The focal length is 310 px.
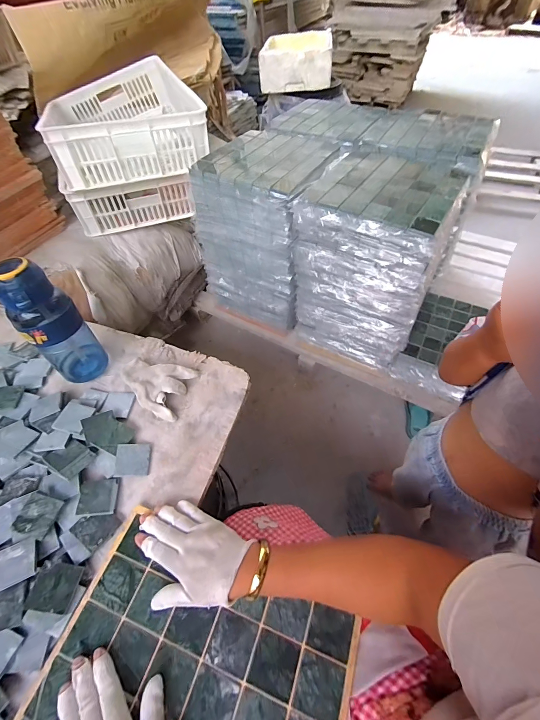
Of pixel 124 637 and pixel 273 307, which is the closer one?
pixel 124 637

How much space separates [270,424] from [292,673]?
2.336 ft

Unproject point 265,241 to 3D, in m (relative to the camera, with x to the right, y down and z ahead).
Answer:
(-0.013, -0.326, 0.857)

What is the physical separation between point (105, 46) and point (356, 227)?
1.163 m

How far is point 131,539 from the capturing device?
421 mm

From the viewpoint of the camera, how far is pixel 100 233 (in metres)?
0.951

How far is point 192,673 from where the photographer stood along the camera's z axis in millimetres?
340

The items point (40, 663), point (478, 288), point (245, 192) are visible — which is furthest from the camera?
point (478, 288)

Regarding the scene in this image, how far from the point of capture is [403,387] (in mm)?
962

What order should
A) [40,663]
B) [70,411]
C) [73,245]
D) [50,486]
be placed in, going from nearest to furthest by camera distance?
[40,663] < [50,486] < [70,411] < [73,245]

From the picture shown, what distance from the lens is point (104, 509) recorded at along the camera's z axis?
0.443 meters

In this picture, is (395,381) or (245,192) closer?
(245,192)

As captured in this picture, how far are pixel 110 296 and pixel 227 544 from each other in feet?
2.590

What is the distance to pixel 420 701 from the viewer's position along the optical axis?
305 millimetres

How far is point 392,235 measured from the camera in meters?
0.641

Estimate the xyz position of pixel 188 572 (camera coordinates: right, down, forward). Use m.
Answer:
(-0.095, 0.248, 0.366)

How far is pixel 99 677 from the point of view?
0.324 m

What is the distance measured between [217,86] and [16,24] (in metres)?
1.017

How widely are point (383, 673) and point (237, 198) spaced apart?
2.988ft

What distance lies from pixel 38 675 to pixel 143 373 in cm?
39.0

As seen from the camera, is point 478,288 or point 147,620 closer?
point 147,620

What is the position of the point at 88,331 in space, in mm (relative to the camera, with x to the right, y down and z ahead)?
(-328, -52, 564)

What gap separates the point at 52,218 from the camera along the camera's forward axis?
0.897 metres
